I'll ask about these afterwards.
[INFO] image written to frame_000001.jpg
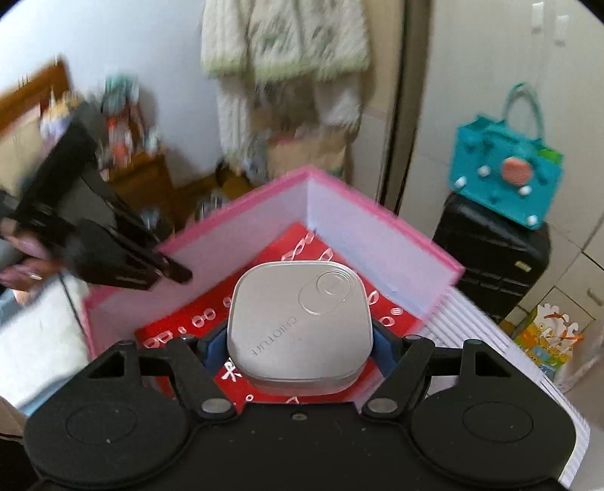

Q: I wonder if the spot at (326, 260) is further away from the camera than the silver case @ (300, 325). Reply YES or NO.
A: YES
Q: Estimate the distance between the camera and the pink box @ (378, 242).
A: 0.298 m
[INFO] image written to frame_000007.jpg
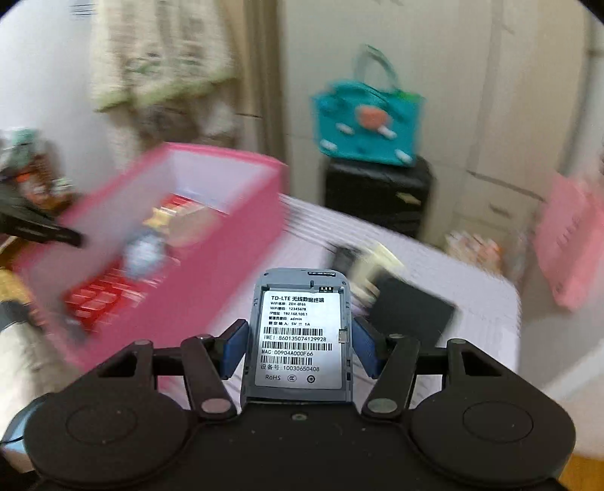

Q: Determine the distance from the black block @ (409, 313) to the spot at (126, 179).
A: 0.395 m
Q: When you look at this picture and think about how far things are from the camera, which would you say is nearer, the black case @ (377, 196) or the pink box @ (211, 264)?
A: the pink box
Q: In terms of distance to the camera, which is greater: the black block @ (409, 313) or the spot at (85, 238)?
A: the spot at (85, 238)
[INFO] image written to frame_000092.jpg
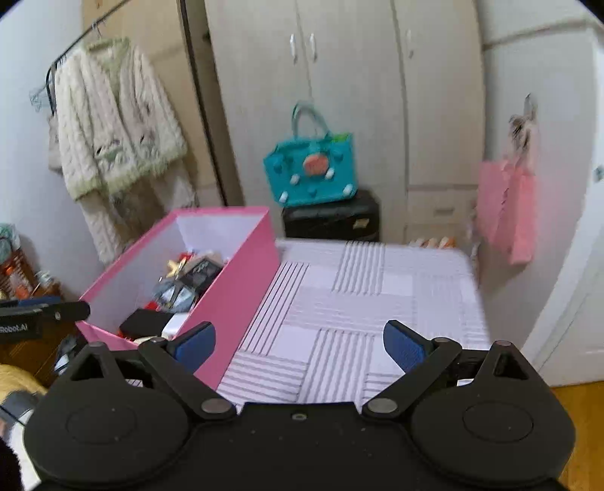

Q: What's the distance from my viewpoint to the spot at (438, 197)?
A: 1.106 m
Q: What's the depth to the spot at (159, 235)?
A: 0.471 m
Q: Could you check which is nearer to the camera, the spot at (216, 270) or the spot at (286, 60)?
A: the spot at (216, 270)
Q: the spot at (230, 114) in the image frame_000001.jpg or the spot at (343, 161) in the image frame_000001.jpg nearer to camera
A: the spot at (230, 114) in the image frame_000001.jpg
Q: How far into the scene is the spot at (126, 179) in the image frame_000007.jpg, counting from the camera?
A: 0.332 m
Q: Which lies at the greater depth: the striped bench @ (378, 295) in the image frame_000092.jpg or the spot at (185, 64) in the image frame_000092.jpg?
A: the spot at (185, 64) in the image frame_000092.jpg
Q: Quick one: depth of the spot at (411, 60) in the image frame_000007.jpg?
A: 0.674 m
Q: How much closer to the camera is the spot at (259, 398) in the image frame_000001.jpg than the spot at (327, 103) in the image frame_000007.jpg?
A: 0.487 m
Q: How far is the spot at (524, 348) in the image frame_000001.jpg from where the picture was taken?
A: 0.780 m
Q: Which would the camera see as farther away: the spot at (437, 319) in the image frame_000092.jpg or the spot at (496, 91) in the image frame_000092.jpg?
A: the spot at (496, 91) in the image frame_000092.jpg
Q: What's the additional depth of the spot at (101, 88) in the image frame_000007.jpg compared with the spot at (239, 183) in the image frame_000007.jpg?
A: 0.249 m
